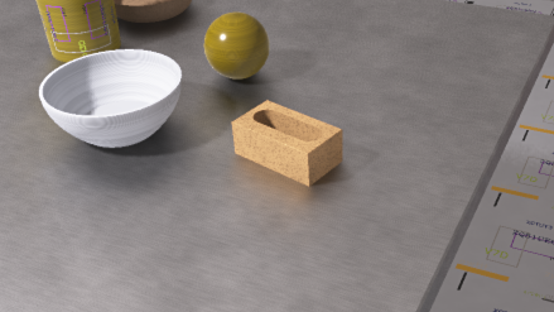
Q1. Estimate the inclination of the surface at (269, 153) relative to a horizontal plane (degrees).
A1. 90

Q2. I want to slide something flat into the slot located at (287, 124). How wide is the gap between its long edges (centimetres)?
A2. 2.4

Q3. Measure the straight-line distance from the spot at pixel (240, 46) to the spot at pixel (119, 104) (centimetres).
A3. 13.4

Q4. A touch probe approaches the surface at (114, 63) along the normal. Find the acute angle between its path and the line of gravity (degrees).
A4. 74

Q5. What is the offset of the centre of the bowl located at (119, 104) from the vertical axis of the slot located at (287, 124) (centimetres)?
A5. 17.4

